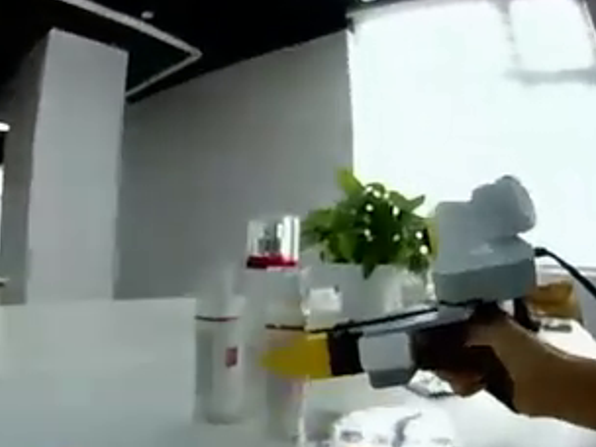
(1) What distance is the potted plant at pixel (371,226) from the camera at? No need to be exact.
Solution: Approximately 102 centimetres.
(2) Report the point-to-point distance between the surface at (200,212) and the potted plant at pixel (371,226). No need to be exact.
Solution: Approximately 244 centimetres.
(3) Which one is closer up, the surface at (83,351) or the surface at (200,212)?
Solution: The surface at (83,351).
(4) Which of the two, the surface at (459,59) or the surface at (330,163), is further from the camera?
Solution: The surface at (330,163).
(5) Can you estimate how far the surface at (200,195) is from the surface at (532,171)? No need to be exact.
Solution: Approximately 243 centimetres.
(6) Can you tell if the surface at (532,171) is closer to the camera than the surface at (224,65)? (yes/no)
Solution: Yes.
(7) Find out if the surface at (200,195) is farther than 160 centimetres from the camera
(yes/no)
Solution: Yes.
